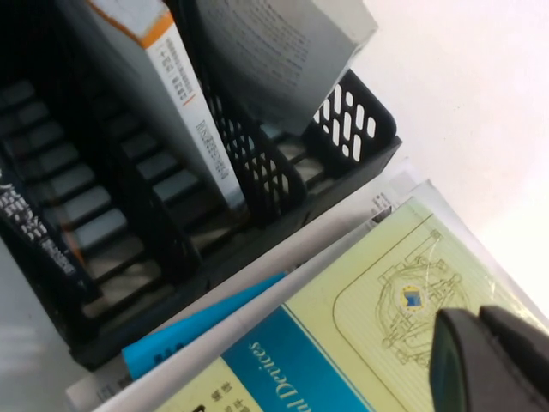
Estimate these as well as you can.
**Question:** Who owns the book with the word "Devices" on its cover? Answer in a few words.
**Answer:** Can't tell from the photo

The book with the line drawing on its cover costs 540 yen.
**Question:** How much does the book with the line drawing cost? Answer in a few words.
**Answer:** 540 yen

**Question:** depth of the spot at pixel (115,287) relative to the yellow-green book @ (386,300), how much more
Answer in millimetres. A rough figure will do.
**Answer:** Something like 66 mm.

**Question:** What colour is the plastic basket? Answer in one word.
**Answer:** Black

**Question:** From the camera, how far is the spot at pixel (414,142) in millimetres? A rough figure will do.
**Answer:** It's 515 mm away.

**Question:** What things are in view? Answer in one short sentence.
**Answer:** There is a plastic basket holding boxes and a dark printed item, a stack of books, and part of a gripper.

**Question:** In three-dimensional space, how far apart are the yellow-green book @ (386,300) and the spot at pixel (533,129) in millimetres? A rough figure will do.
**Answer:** It comes to 330 mm.

